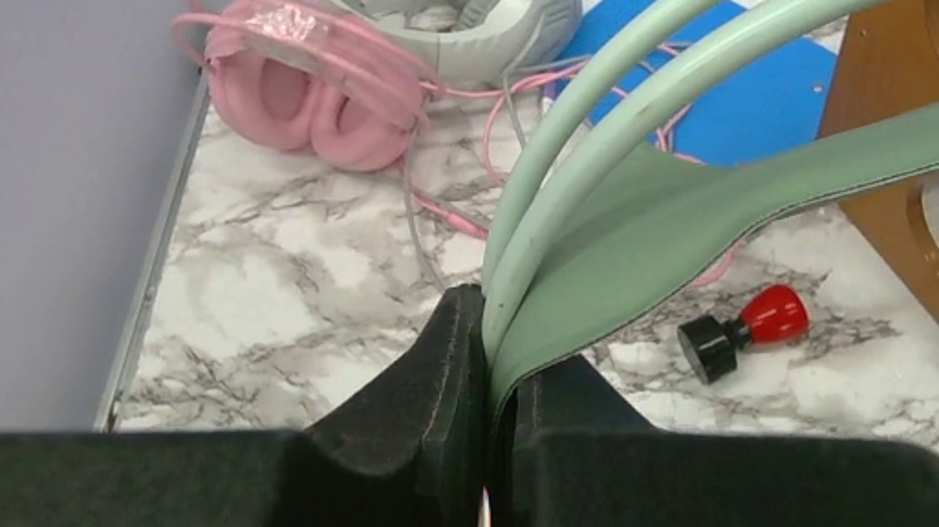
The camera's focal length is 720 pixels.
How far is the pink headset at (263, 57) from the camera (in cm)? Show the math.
Actual size ≈ 16.5 cm
Endpoints: (181, 16), (413, 133)
Size in the image = √((413 - 181)² + (133 - 16)²) = 260 px
Distance = focal length · actual size / size in the image = 720 · 16.5 / 260 = 45.7 cm
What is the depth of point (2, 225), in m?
0.50
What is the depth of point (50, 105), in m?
0.55
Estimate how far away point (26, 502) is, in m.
0.03
